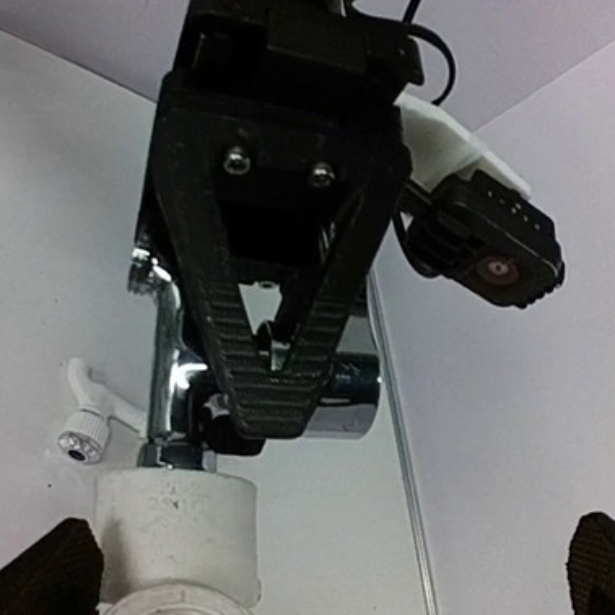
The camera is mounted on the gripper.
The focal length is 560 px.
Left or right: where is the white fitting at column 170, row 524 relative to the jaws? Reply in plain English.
Measured against the claw, the white fitting at column 170, row 524 lies left.

